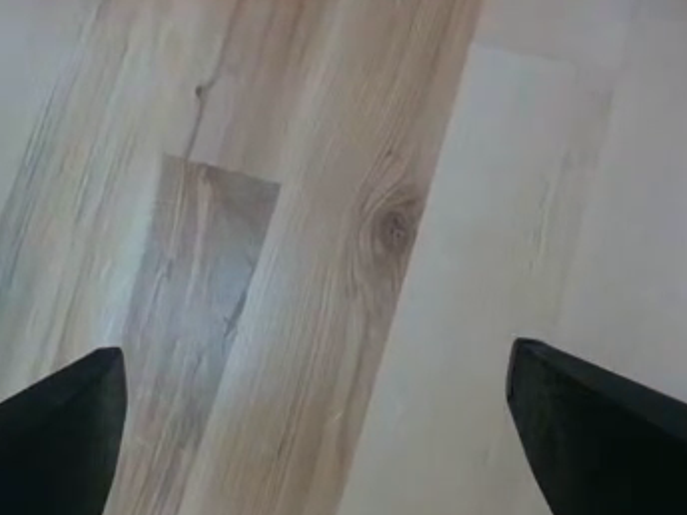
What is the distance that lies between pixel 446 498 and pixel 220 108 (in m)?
0.14

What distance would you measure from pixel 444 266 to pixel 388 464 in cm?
6.0

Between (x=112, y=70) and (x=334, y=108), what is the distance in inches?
3.00

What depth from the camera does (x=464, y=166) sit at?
0.20 m

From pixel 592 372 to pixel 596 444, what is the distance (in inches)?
0.52

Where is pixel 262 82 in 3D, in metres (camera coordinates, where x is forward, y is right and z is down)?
(0.208, -0.027, -0.057)

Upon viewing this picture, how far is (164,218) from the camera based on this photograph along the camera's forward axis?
0.20 metres

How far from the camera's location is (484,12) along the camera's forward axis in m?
0.21

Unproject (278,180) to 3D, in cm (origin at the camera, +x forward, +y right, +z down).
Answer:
(20.3, -2.1, -2.4)

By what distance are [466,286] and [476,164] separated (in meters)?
0.04

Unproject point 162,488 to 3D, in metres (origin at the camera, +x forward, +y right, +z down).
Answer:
(0.187, -0.054, 0.069)

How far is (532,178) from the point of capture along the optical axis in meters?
0.20

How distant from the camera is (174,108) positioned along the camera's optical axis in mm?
208

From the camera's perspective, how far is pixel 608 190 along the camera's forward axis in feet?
0.66

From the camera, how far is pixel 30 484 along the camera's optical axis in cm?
6.8

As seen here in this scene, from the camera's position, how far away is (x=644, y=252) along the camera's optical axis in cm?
19.6

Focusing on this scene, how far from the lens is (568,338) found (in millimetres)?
193

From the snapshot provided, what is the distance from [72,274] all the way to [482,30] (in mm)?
151
